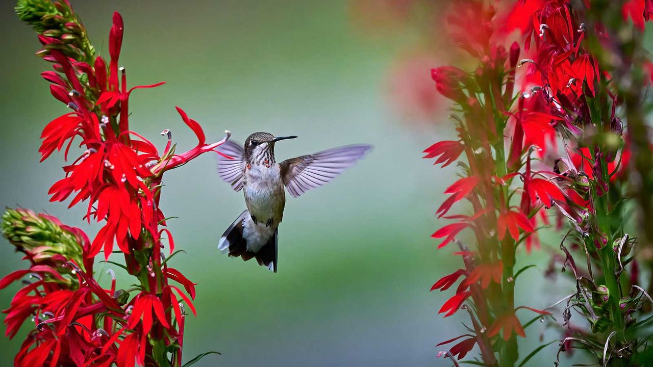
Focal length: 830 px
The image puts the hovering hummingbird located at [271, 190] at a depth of 35.0 cm.
